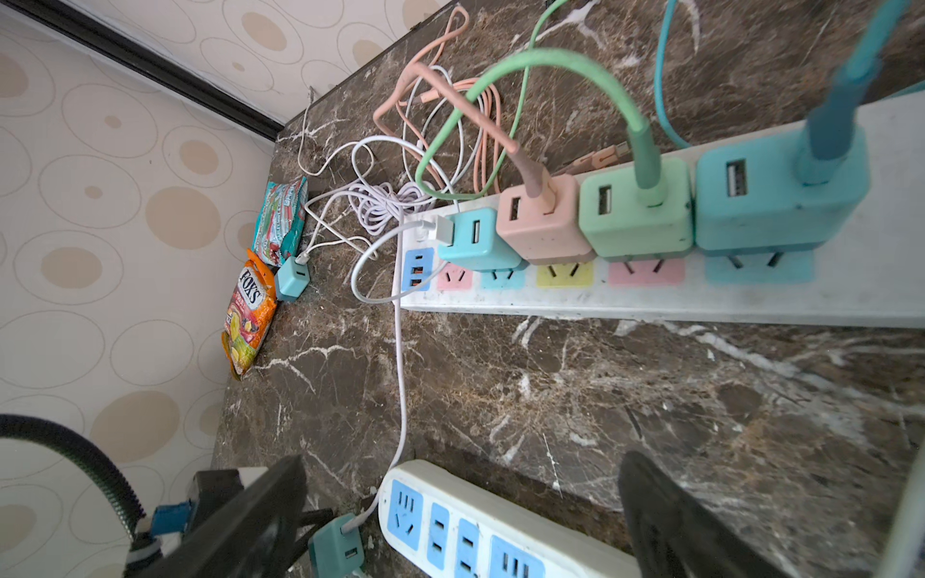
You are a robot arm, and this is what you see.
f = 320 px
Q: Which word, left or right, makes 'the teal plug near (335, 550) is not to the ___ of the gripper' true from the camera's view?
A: right
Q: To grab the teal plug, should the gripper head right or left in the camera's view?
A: left
